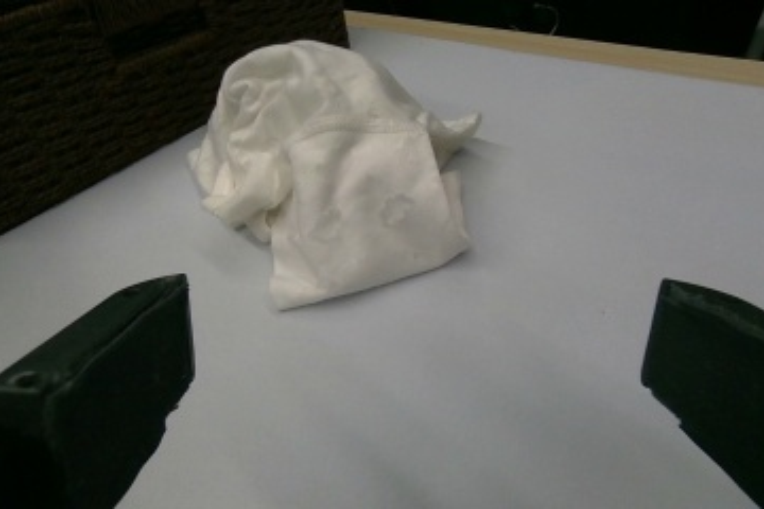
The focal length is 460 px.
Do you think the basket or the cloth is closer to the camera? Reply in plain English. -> Depth-wise, of the basket and the cloth, the nearer is the cloth.
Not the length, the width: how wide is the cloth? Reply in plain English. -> Width-wise, the cloth comes in at 0.173 meters.
